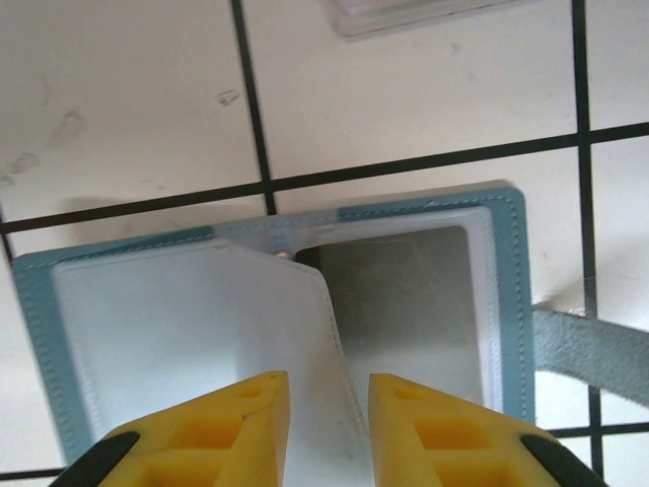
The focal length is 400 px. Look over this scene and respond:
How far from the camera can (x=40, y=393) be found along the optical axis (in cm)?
15.6

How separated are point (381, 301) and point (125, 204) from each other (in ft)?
0.307

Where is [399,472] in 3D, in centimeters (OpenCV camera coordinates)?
(1.2, 3.4, 6.0)

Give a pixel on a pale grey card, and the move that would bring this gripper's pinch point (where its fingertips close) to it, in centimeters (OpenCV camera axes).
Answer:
(405, 304), offset (2.5, -1.6, 3.3)

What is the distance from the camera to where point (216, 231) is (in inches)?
5.31

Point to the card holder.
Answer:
(513,304)

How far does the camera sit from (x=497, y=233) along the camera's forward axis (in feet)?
0.406

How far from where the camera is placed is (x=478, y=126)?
12.4 cm

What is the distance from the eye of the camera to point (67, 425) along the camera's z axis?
15.4 cm

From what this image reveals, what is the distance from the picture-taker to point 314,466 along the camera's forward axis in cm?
13.2

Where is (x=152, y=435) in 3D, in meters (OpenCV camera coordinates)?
(-0.027, 0.030, 0.063)

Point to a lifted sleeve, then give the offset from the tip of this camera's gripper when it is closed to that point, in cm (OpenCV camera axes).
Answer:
(304,335), offset (-0.7, -0.6, 3.5)

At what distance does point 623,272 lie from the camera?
5.03 inches

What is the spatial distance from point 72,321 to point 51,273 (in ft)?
0.061

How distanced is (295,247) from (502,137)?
0.241ft

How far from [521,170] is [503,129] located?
0.56 inches

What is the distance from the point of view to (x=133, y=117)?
133 millimetres
